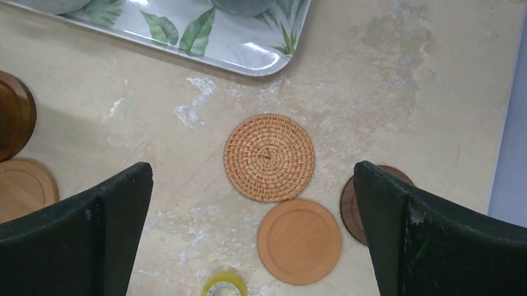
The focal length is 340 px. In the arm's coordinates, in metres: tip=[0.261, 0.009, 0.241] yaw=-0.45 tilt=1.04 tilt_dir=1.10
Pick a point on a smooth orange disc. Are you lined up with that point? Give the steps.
Smooth orange disc: pixel (299, 237)
Spot straight below the gripper: (249, 175)
Offset right in the picture ≈ 0.053 m
Offset up in the picture ≈ -0.066 m
Picture right, in the arm's axes = (cos(yaw), sin(yaw)) = (cos(-0.45), sin(-0.45)) = (0.900, -0.435)
Picture up, in the arm's axes = (-sin(yaw), cos(yaw)) = (0.435, 0.900)
Move = offset right × picture right + offset up × picture up = 0.053 × (0.900, -0.435) + (-0.066) × (0.435, 0.900) = (0.019, -0.082) m
Target = tip + move = (0.261, 0.009) + (0.019, -0.082) = (0.280, -0.073) m
Length of the move = √(0.019² + (-0.082)²) = 0.084 m
Lined up (within 0.02 m)? 0.084 ≥ 0.02, so no
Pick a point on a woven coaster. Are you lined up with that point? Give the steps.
Woven coaster: pixel (269, 154)
Spot straight below the gripper: (249, 175)
Offset right in the picture ≈ 0.021 m
Offset up in the picture ≈ 0.023 m
Picture right, in the arm's axes = (cos(yaw), sin(yaw)) = (cos(-0.45), sin(-0.45)) = (0.900, -0.435)
Picture up, in the arm's axes = (-sin(yaw), cos(yaw)) = (0.435, 0.900)
Move = offset right × picture right + offset up × picture up = 0.021 × (0.900, -0.435) + 0.023 × (0.435, 0.900) = (0.029, 0.012) m
Target = tip + move = (0.261, 0.009) + (0.029, 0.012) = (0.290, 0.021) m
Length of the move = √(0.029² + 0.012²) = 0.031 m
Lined up (within 0.02 m)? 0.031 ≥ 0.02, so no
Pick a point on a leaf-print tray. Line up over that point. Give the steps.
Leaf-print tray: pixel (163, 16)
Spot straight below the gripper: (249, 175)
Offset right in the picture ≈ -0.098 m
Offset up in the picture ≈ 0.182 m
Picture right, in the arm's axes = (cos(yaw), sin(yaw)) = (cos(-0.45), sin(-0.45)) = (0.900, -0.435)
Picture up, in the arm's axes = (-sin(yaw), cos(yaw)) = (0.435, 0.900)
Move = offset right × picture right + offset up × picture up = -0.098 × (0.900, -0.435) + 0.182 × (0.435, 0.900) = (-0.009, 0.206) m
Target = tip + move = (0.261, 0.009) + (-0.009, 0.206) = (0.252, 0.215) m
Length of the move = √((-0.009)² + 0.206²) = 0.206 m
Lined up to begin with (within 0.02 m)? 0.206 ≥ 0.02, so no
